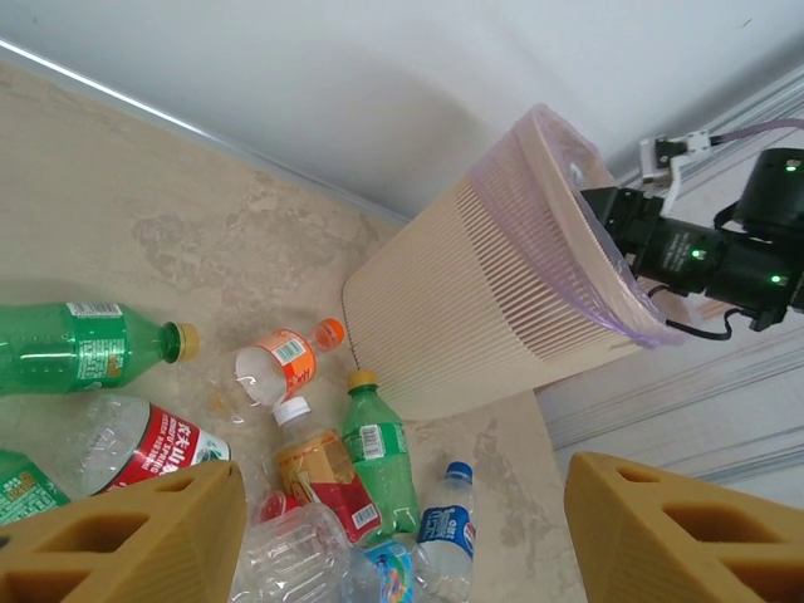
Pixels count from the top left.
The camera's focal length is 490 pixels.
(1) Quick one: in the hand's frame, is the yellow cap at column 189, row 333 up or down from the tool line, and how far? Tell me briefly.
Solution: Move the gripper 12.1cm down.
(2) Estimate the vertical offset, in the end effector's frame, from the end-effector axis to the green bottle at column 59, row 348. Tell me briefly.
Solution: Move 8.8cm down.
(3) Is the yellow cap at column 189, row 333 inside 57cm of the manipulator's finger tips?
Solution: yes
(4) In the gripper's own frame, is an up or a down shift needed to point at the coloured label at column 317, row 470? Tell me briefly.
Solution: It's down.
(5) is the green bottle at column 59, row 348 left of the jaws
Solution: yes
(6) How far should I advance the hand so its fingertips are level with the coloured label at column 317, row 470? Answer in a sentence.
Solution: The along-axis distance from the fingertips to the coloured label at column 317, row 470 works out to 22.9cm.
